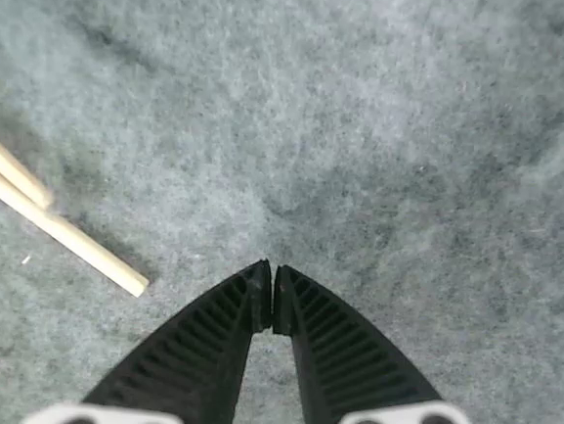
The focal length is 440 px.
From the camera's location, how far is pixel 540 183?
12.6 cm

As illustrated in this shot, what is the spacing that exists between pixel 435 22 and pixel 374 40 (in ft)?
0.054

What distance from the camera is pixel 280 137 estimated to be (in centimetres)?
12.2

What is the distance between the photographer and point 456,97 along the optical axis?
0.394 ft

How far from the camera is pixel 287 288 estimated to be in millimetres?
113

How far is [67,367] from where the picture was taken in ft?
0.456

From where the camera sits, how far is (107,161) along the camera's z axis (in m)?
0.123

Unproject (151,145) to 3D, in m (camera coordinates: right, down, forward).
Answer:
(-0.036, -0.018, 0.122)

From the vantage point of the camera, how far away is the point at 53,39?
115mm

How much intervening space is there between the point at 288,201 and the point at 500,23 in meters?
0.074

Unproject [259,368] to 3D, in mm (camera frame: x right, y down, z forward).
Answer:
(-7, 48, 140)

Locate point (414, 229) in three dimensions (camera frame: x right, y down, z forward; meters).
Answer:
(0.039, 0.005, 0.129)

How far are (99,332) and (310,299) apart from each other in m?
0.068

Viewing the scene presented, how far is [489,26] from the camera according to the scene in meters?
0.115

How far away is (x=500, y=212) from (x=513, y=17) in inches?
2.08

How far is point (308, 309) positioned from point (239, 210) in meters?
0.037

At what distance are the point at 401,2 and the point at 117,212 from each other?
9.5cm

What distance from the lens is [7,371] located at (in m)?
0.139

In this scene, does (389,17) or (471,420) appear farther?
(471,420)
